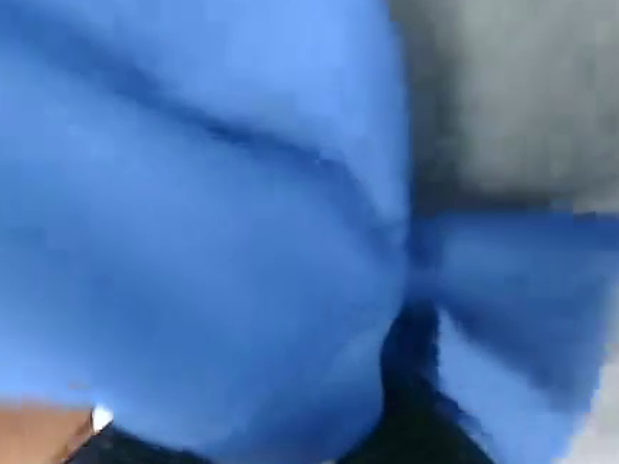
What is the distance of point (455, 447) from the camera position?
0.097 metres

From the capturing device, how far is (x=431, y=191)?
4.61 inches

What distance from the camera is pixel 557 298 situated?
0.398ft

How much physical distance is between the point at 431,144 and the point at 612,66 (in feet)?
0.096

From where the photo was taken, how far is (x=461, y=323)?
0.417 ft

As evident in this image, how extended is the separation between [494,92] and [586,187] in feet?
0.087

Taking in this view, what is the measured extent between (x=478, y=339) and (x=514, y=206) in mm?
30

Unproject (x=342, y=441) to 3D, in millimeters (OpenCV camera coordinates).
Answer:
(5, 33, 102)

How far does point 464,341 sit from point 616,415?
84 millimetres

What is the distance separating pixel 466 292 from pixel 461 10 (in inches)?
2.10

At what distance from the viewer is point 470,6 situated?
0.288 ft

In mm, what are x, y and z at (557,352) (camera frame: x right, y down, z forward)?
(50, 24, 130)

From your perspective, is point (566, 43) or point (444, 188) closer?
point (566, 43)

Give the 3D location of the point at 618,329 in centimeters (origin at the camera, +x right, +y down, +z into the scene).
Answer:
(7.0, 2.2, 14.6)

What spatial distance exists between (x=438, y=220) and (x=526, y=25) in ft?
0.128

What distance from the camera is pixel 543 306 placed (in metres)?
0.123

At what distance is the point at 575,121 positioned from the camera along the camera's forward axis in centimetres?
10.0

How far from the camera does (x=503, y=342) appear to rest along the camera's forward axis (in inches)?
5.09

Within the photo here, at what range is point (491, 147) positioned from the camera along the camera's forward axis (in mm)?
108
